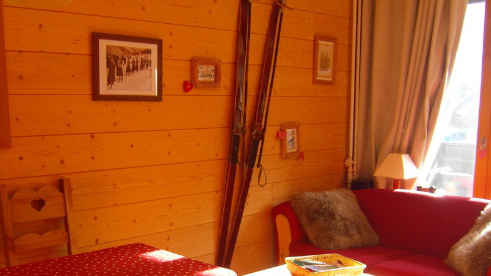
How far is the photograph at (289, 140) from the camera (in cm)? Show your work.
Opposite edges: (288, 122), (290, 157)
True size ≈ 25.8 cm
Size in the image = √((290 − 288)² + (157 − 122)²) = 35 px
Focal length ≈ 520 px
Distance = focal length × true size ÷ size in the image = 520 × 25.8 ÷ 35 = 383.3 cm
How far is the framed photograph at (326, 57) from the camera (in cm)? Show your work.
Opposite edges: (325, 37), (323, 83)
True size ≈ 34.5 cm
Size in the image = √((325 − 323)² + (83 − 37)²) = 46 px
Distance = focal length × true size ÷ size in the image = 520 × 34.5 ÷ 46 = 390.0 cm
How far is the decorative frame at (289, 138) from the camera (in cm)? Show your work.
Opposite edges: (288, 122), (290, 158)
True size ≈ 25.8 cm
Size in the image = √((290 − 288)² + (158 − 122)²) = 36 px
Distance = focal length × true size ÷ size in the image = 520 × 25.8 ÷ 36 = 372.7 cm
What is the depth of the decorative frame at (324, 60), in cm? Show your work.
Opposite edges: (325, 37), (324, 84)
True size ≈ 35.0 cm
Size in the image = √((325 − 324)² + (84 − 37)²) = 47 px
Distance = focal length × true size ÷ size in the image = 520 × 35.0 ÷ 47 = 387.2 cm
